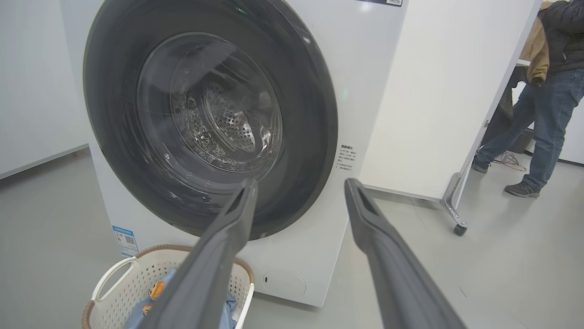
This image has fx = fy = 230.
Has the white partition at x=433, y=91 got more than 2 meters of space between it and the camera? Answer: nope
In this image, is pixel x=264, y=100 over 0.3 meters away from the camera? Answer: yep
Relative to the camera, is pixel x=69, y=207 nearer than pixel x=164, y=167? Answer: nope
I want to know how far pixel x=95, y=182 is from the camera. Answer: I'd say 0.968 meters.
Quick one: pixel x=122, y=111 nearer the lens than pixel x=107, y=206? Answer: yep
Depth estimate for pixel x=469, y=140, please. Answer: Its depth is about 0.943 meters.
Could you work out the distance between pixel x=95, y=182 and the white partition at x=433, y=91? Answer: Looks like 1.487 meters.
